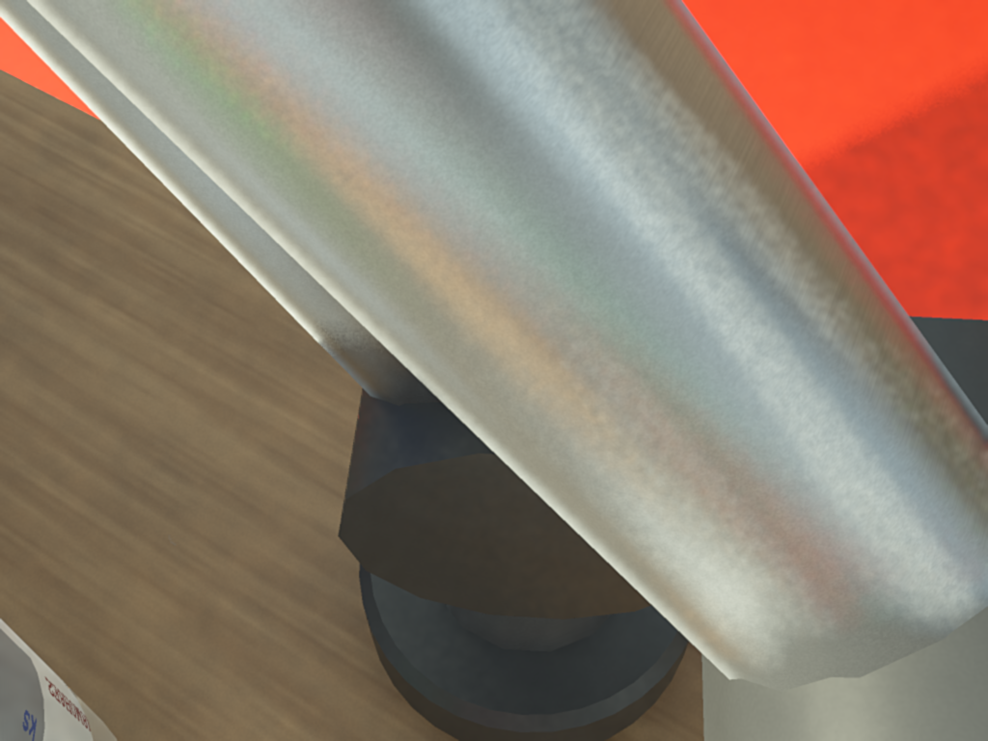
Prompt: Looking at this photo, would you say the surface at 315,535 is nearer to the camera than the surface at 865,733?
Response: no

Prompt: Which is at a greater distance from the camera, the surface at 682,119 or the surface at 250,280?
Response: the surface at 250,280

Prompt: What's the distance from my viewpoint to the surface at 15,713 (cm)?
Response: approx. 27.4 centimeters

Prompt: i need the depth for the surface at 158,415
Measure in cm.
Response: approx. 44.1 centimeters

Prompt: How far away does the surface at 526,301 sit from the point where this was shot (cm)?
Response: approx. 14.6 centimeters

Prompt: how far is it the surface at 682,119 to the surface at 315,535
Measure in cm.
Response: approx. 29.5 centimeters

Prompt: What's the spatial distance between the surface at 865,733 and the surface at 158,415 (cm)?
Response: approx. 32.4 centimeters

